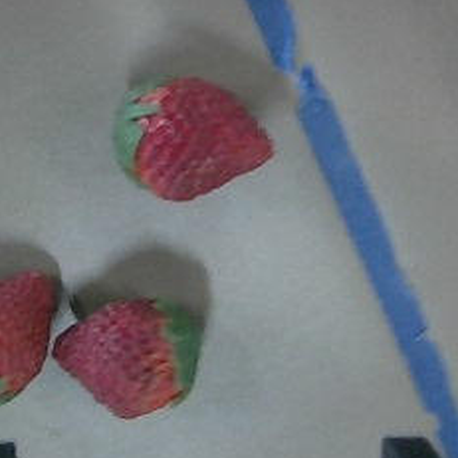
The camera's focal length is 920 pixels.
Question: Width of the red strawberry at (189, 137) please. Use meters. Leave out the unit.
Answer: 0.033

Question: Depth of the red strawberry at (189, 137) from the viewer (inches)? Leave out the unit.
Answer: 8.7

